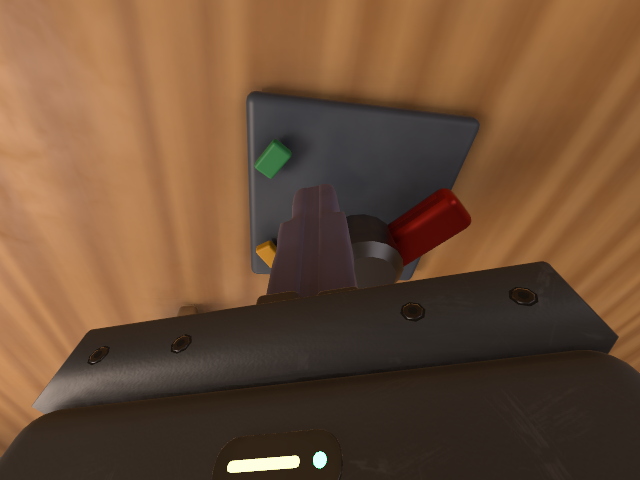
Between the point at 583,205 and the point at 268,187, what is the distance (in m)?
0.26

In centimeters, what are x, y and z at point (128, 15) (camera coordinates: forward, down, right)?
(15.4, -11.7, -10.0)

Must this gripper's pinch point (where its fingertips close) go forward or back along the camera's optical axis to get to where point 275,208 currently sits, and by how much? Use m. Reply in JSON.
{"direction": "forward", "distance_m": 0.066}

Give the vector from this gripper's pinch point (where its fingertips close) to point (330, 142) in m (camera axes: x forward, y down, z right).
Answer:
(0.037, -0.043, 0.008)

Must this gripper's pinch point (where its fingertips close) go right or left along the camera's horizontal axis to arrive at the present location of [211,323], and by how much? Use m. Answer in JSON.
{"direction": "left", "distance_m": 0.024}

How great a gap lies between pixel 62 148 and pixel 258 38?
0.490ft

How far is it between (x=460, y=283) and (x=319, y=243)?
0.175 ft

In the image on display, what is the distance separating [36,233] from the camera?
0.24m

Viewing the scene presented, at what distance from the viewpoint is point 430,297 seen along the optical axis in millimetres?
61

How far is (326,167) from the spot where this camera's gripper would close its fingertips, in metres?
0.06

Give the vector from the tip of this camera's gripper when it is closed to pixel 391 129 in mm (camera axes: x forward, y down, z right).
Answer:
(34, -51, 46)

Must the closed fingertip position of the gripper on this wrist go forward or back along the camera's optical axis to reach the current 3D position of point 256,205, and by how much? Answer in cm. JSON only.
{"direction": "forward", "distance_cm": 6.3}

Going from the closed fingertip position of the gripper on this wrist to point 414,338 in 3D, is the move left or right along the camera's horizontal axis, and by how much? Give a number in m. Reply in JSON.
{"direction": "right", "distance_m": 0.019}

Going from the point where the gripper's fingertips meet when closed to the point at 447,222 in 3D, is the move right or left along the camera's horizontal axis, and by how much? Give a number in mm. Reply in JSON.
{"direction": "right", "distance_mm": 73}

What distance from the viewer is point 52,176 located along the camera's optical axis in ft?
0.68

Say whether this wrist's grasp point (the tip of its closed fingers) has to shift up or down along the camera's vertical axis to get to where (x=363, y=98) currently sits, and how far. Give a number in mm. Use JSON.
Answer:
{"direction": "up", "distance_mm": 70}

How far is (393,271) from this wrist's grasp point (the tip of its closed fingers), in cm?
5.8

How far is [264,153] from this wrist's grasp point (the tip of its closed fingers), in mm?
54

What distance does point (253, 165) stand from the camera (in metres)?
0.20

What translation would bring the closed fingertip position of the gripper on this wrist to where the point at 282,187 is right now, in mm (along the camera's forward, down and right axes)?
(55, -18, -25)
